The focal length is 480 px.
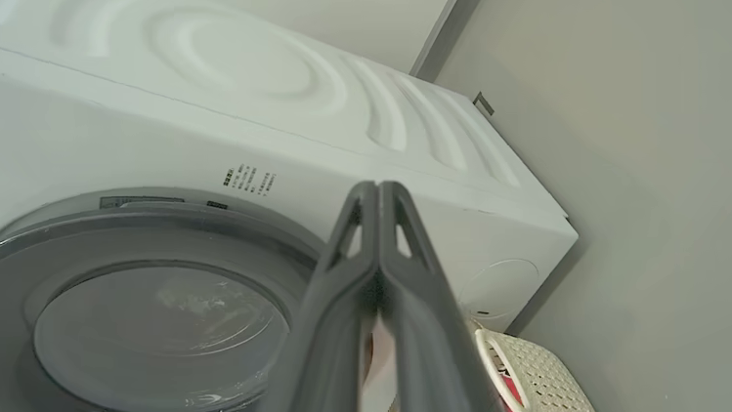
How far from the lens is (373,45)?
108.5 centimetres

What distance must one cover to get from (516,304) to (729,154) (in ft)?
1.01

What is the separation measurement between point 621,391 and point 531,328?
0.548 ft

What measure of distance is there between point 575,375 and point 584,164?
12.07 inches

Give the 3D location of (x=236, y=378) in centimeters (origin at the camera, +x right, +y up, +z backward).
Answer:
(-17.5, -23.0, -64.3)

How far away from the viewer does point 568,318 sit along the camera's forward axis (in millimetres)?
663

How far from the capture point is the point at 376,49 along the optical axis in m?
1.09

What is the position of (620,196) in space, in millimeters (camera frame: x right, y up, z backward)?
(344, 13, -652)

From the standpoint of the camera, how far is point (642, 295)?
0.58m

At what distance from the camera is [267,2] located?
0.99 metres

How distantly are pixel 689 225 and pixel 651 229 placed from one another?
4.8 cm

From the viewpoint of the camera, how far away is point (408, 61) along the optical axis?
3.678 feet

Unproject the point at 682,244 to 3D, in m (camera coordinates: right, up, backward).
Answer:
(0.364, -0.045, -0.553)

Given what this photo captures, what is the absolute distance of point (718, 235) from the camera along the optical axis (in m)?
0.52

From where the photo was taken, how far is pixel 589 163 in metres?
0.72

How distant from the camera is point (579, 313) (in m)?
0.65
